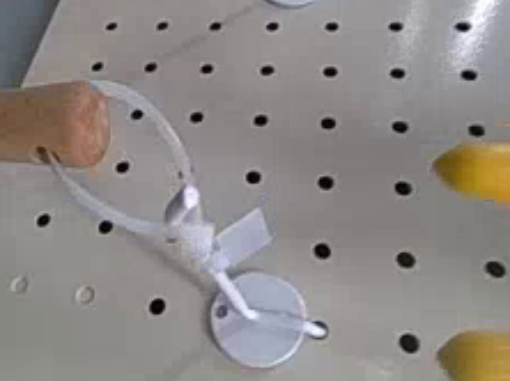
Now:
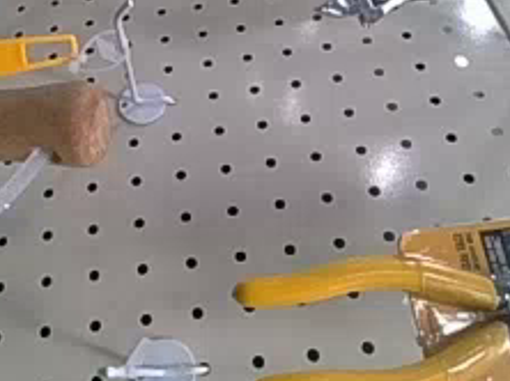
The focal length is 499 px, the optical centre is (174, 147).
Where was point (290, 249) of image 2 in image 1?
hidden
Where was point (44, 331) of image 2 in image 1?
[104, 226]
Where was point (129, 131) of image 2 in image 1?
[269, 14]
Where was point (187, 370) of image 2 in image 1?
[293, 324]
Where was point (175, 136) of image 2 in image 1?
[330, 26]
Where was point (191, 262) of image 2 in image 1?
[326, 182]
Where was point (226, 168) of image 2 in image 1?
[398, 73]
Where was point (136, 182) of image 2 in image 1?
[267, 71]
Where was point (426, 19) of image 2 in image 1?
out of view
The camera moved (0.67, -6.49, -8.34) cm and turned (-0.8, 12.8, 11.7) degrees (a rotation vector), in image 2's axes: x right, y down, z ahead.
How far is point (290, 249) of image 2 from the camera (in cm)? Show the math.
Match in image 1: hidden, so can't triangulate
Estimated depth ≈ 29.3 cm
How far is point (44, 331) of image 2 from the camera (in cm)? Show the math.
Match in image 1: (104, 226)
Lens distortion: small
Corrected for the turn = (104, 226) rotated by (0.8, -12.8, -11.7) degrees = (4, 248)
Parallax in y = 248 - 331 = -83 px
Pixels from centre = 248 - 147 = 101 px
Depth = (focal length · move down - pixels from centre · move ahead) / parallax = (499 · (-6.49) - 101 · (-8.34)) / (-83) = (-3238.51 - (-842.34)) / (-83) = -2396.17 / (-83) = 28.9 cm
